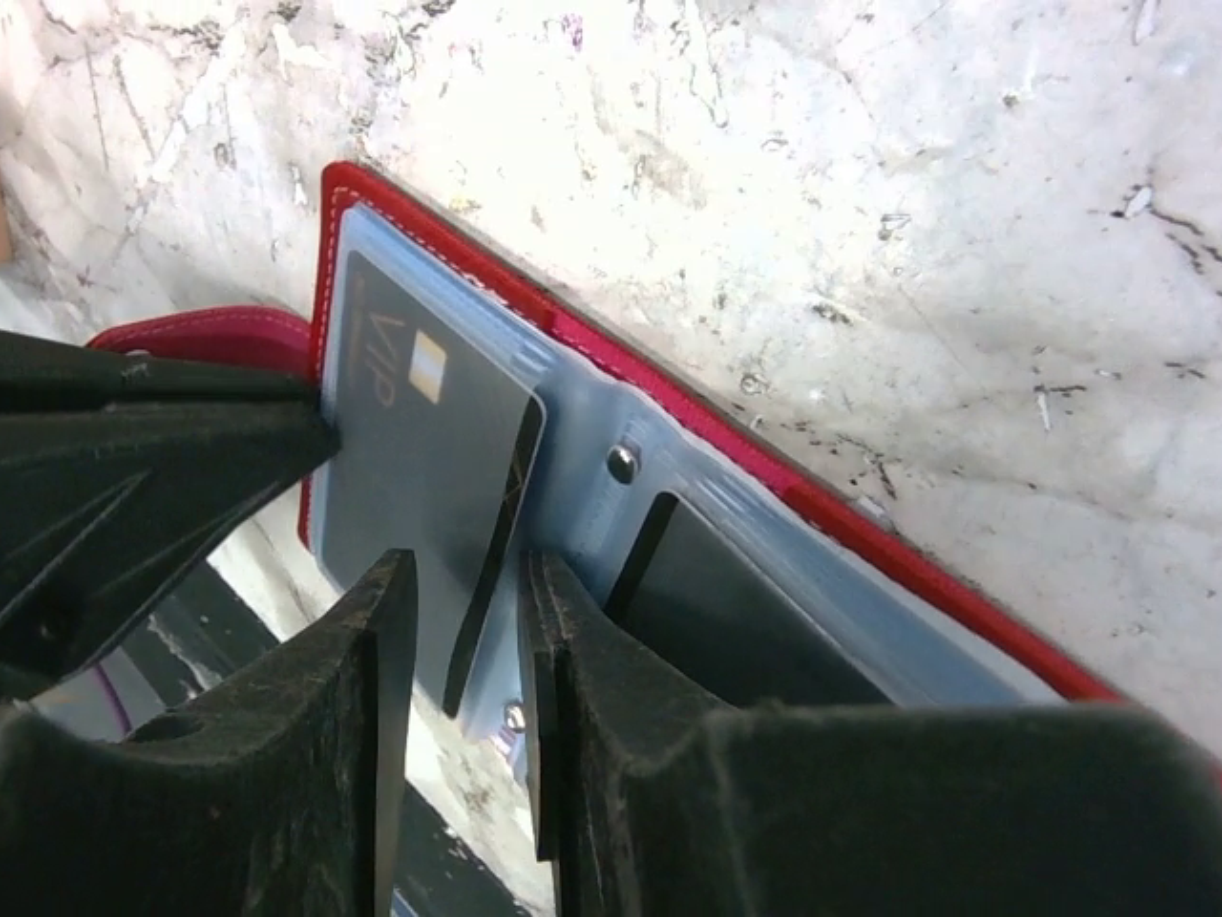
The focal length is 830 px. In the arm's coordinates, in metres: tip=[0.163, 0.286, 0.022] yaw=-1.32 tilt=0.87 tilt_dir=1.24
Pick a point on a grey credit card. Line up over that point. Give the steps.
Grey credit card: at (438, 419)
Going straight down, the gripper lands at: (492, 554)
Offset right in the picture ~ -0.014 m
Offset up in the picture ~ 0.022 m
Picture right, in the arm's axes = (cos(yaw), sin(yaw)) = (cos(-1.32), sin(-1.32)) = (0.248, -0.969)
Picture up, in the arm's axes = (-sin(yaw), cos(yaw)) = (0.969, 0.248)
Move = offset right * picture right + offset up * picture up = -0.014 * (0.248, -0.969) + 0.022 * (0.969, 0.248) = (0.018, 0.019) m
Target = tip + move = (0.163, 0.286) + (0.018, 0.019) = (0.181, 0.305) m
Distance to move = sqrt(0.018**2 + 0.019**2) = 0.026 m
Lined up before moving (within 0.02 m)? 0.026 >= 0.02, so no
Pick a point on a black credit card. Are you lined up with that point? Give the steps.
Black credit card: at (690, 602)
Going straight down, the gripper lands at: (492, 554)
Offset right in the picture ~ 0.040 m
Offset up in the picture ~ 0.008 m (as if seen from straight overhead; perspective puts the point's pixel below the landing spot)
Picture right, in the arm's axes = (cos(yaw), sin(yaw)) = (cos(-1.32), sin(-1.32)) = (0.248, -0.969)
Picture up, in the arm's axes = (-sin(yaw), cos(yaw)) = (0.969, 0.248)
Move = offset right * picture right + offset up * picture up = 0.040 * (0.248, -0.969) + 0.008 * (0.969, 0.248) = (0.018, -0.037) m
Target = tip + move = (0.163, 0.286) + (0.018, -0.037) = (0.181, 0.249) m
Distance to move = sqrt(0.018**2 + (-0.037)**2) = 0.041 m
Lined up (within 0.02 m)? 0.041 >= 0.02, so no
